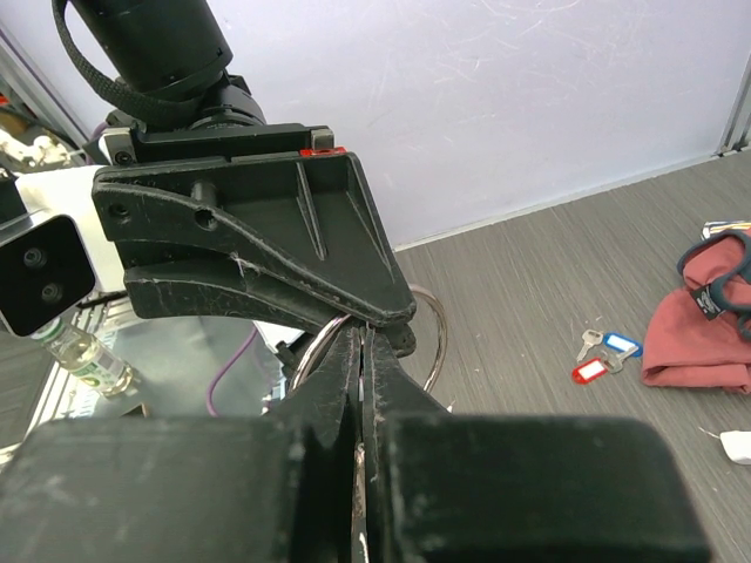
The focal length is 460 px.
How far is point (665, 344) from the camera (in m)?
0.562
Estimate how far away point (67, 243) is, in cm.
19.1
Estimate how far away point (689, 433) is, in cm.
51.3
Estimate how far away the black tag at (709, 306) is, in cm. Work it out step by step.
Physical size ≈ 3.7 cm
Opposite edges: (698, 289), (716, 317)
Size in pixels = √((716 - 698)² + (317 - 289)²) = 33 px
Depth = focal length × physical size / size in pixels = 460 × 3.7 / 33 = 51.6 cm
